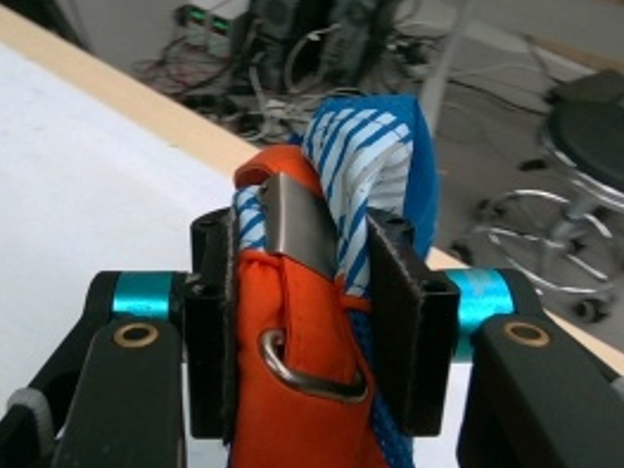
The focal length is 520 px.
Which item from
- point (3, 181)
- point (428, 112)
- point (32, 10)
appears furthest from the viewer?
point (428, 112)

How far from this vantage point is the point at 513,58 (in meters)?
2.283

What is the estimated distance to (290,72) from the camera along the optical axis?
1.665 metres

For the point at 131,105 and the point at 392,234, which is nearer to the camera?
the point at 392,234

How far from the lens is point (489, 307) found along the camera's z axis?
84mm

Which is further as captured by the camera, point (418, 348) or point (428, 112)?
point (428, 112)

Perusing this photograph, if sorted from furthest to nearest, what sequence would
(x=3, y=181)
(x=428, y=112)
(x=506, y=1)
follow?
1. (x=428, y=112)
2. (x=506, y=1)
3. (x=3, y=181)

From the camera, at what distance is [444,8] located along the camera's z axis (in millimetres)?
2490

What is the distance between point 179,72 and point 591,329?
140.4cm

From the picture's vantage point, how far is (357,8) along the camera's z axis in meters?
1.631

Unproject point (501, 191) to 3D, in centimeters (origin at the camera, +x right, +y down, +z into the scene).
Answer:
(56.7, -13.0, 164.8)

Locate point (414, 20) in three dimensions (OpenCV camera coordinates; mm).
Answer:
(437, -933, 2318)

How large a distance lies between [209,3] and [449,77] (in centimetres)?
95.1

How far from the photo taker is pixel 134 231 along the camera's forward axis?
381 millimetres

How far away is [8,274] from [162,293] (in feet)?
1.024

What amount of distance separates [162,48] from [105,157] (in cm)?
151.3

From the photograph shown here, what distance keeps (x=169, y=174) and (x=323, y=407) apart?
374mm

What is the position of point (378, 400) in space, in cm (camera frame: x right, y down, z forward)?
(1.1, 2.8, 9.1)

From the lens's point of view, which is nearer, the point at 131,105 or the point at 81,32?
the point at 131,105

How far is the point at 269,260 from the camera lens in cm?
9.8

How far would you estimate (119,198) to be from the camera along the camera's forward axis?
40.0 cm

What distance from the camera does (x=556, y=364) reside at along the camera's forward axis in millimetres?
67

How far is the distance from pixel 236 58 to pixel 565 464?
1703mm
